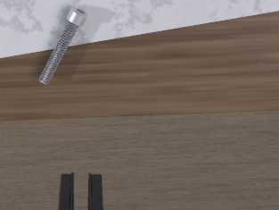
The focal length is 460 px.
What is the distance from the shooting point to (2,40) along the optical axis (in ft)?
0.988

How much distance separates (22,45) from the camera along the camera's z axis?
30.5cm

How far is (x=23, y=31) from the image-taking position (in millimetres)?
300

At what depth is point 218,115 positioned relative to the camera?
51.11 inches

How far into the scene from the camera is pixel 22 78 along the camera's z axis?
12.53 inches

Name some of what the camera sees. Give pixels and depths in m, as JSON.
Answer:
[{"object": "bolt", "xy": [63, 42], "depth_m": 0.298}]

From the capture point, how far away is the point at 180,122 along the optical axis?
1.294 metres
